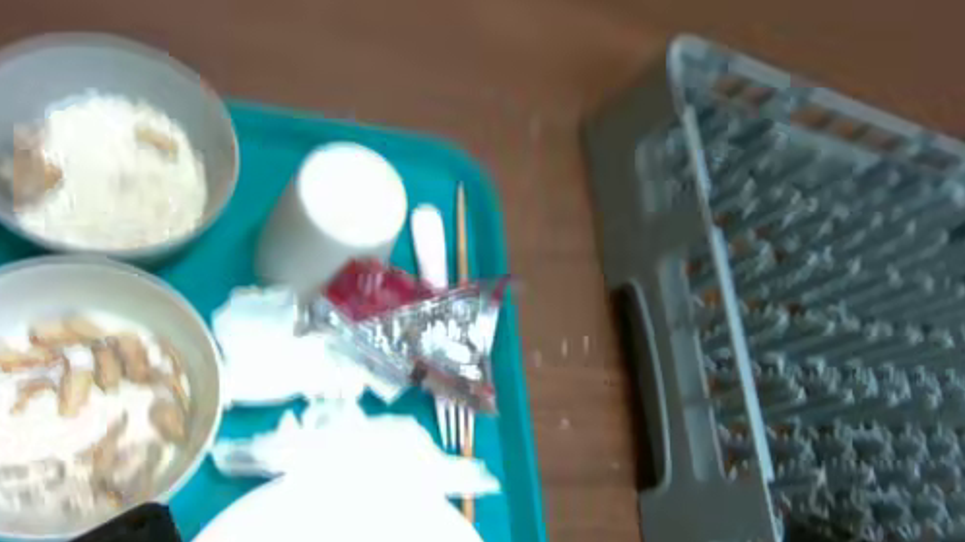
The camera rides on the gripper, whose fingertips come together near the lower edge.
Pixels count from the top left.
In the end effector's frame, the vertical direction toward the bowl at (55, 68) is up.
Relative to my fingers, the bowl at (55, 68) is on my left.
